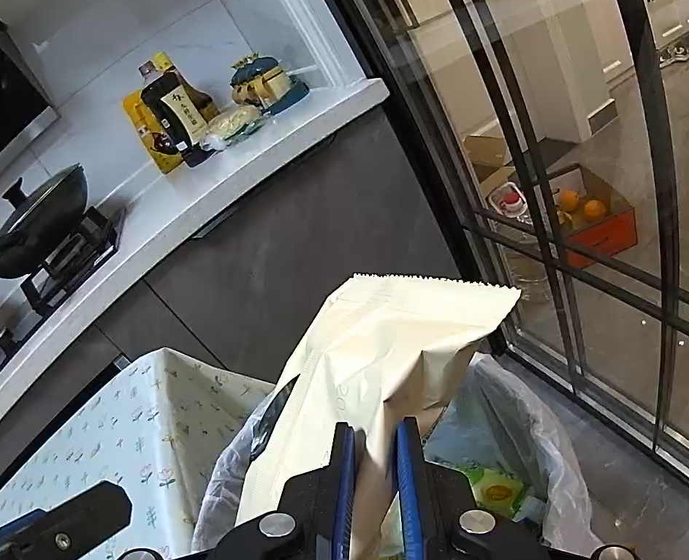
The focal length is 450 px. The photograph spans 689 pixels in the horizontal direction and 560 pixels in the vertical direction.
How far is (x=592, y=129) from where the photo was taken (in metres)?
0.478

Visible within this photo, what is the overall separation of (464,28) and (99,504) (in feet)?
2.095

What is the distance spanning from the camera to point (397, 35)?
0.724 meters

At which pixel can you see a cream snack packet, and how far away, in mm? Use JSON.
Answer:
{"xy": [403, 331], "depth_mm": 134}

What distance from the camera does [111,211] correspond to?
44.33 inches

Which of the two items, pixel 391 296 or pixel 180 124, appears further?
pixel 180 124

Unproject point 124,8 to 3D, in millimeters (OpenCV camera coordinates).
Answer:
(-603, -749, 966)

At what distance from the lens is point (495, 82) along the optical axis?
0.566 metres

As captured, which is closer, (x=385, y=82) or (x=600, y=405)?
(x=385, y=82)

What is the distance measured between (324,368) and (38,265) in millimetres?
937

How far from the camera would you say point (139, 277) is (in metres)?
0.688

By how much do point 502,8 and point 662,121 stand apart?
23.4 centimetres

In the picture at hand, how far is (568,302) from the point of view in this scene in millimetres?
785

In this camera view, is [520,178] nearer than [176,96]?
Yes

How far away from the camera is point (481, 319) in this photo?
0.417ft

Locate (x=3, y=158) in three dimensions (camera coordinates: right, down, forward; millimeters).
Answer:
(-904, -346, 918)

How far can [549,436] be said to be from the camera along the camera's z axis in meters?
0.198

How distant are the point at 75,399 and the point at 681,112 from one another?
0.990 metres
